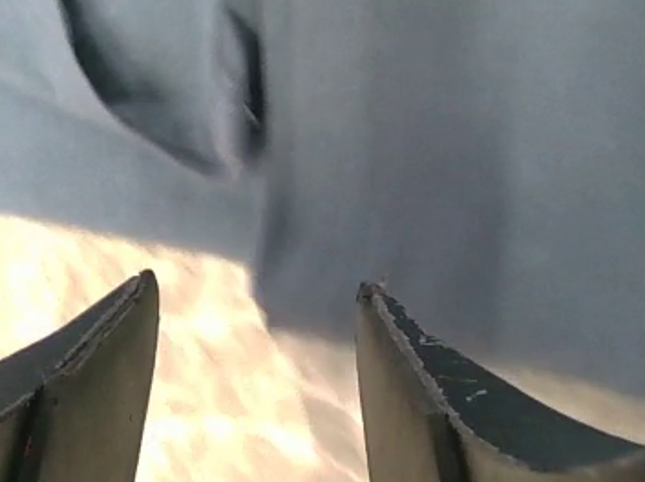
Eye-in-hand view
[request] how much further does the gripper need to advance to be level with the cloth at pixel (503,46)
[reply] 6.9 cm
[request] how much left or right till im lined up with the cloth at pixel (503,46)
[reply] right: 6.1 cm
